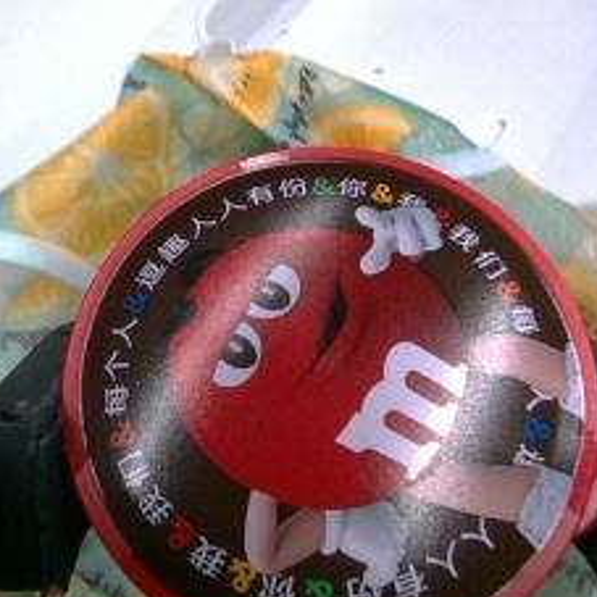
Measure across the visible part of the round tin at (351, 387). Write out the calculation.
Actual span: about 6.5 cm
Endpoints: (64, 387), (595, 387)
Span in pixels = 595 - 64 = 531 px
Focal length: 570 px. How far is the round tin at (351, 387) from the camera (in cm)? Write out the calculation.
Distance = focal length * actual span / span in pixels = 570 * 6.5 / 531 = 7.0 cm
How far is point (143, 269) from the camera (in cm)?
7.7
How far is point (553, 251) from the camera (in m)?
0.15
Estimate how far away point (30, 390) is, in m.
0.07
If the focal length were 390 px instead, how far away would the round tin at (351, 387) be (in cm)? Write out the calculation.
Distance = focal length * actual span / span in pixels = 390 * 6.5 / 531 = 4.8 cm
